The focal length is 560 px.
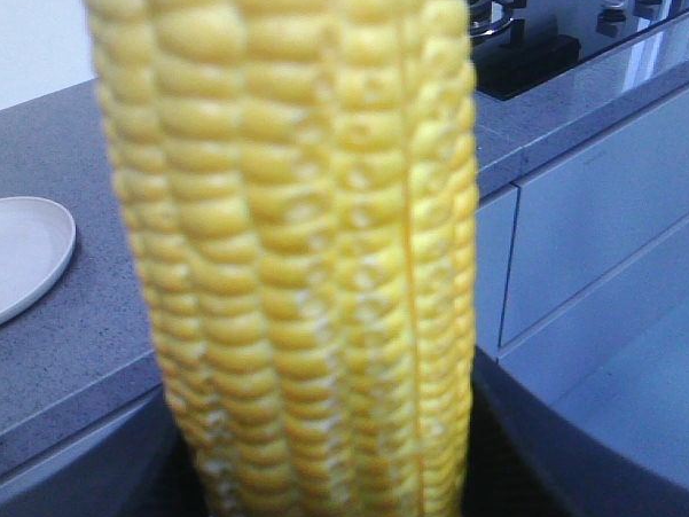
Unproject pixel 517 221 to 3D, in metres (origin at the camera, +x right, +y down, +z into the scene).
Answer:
(0.232, -0.050, 0.764)

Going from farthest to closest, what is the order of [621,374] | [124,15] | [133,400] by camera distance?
[621,374]
[133,400]
[124,15]

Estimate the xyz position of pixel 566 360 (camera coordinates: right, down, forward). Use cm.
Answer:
(43.4, 19.9, 112.9)

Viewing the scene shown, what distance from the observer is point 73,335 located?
1.610ft

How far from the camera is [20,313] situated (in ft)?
1.685

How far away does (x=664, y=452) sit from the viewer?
1.251 m

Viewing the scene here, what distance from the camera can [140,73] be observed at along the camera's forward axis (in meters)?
0.065

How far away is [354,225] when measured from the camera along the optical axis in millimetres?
71

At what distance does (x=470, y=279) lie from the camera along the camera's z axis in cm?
8.8

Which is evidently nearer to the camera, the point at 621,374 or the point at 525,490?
the point at 525,490

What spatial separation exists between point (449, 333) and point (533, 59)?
0.852 m

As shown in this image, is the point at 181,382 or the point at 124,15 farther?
the point at 181,382

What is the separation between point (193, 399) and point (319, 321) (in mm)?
25

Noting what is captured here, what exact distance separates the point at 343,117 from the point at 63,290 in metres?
0.540

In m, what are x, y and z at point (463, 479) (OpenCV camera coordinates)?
(0.020, 0.037, 0.098)

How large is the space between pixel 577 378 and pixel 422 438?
4.138 feet

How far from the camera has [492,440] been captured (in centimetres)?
8.6

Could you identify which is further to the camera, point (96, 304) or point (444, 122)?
point (96, 304)

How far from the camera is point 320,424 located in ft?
0.268

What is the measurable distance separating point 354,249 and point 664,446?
1434 millimetres

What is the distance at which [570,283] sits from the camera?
94.8cm

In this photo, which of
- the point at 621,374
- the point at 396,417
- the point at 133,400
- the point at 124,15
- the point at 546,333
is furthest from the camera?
the point at 621,374

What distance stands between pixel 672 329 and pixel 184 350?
166.3 centimetres
